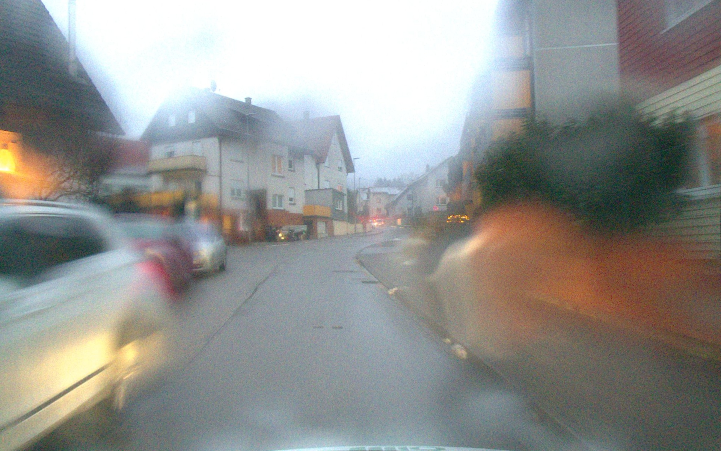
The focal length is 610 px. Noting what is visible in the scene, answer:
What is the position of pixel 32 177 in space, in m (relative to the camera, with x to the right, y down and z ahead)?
(-9.39, -1.18, 17.06)

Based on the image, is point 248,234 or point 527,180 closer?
point 527,180

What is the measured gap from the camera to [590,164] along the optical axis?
885cm

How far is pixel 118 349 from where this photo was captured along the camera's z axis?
4.38m

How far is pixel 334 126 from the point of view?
69.8 metres

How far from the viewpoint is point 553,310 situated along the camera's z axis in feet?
31.7

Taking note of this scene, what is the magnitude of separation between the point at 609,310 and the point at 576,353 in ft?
6.72

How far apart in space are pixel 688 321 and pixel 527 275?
4984 millimetres

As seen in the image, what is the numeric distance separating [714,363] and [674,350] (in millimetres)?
505

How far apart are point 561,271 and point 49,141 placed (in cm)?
1475

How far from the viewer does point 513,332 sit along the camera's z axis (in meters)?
7.82

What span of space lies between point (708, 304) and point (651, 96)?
18.6 ft

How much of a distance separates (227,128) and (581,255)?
40500 mm

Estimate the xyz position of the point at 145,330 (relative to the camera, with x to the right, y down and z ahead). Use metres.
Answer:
(-1.76, 0.83, 4.82)

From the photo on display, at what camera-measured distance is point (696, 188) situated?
9.89 metres

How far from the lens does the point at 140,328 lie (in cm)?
471

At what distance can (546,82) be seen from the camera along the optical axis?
21.0 meters

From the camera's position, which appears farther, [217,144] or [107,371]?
[217,144]

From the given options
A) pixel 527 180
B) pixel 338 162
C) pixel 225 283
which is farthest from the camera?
pixel 338 162

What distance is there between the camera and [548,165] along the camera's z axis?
1065cm

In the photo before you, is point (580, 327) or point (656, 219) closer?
point (580, 327)

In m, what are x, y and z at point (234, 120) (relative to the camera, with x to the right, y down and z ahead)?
(-10.70, -7.86, 49.34)

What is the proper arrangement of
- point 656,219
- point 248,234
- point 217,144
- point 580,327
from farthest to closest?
point 217,144
point 248,234
point 656,219
point 580,327
